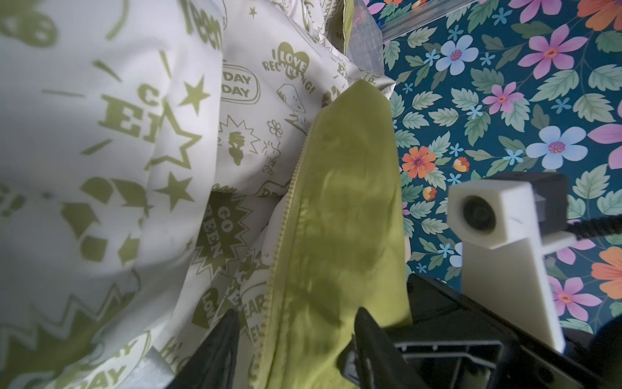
| point (280, 169) depth (from camera) | 18.4 cm |
| point-to-point distance point (434, 229)–point (294, 104) | 61.4 cm |
| point (274, 28) depth from viewpoint | 20.3 cm |
| distance between point (542, 132) and point (463, 222) | 60.3 cm |
